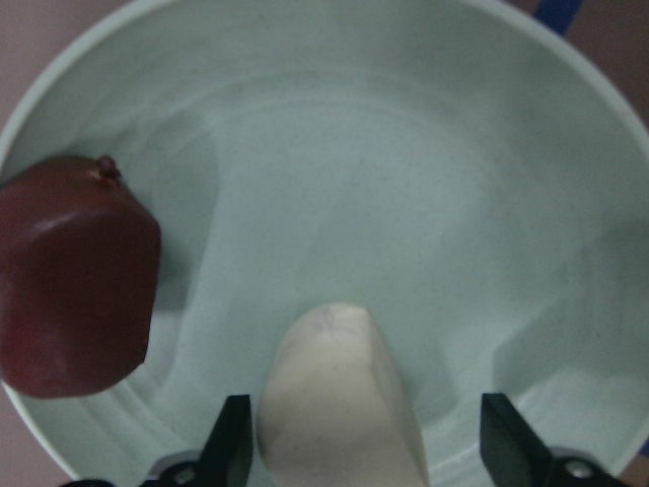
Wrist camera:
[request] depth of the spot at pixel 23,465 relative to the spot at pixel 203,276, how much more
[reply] approximately 0.045 m
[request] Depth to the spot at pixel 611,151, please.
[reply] approximately 0.111 m
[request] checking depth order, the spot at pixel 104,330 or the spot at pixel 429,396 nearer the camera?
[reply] the spot at pixel 104,330
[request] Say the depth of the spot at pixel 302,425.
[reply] approximately 0.126 m
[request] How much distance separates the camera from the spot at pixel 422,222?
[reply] approximately 0.140 m
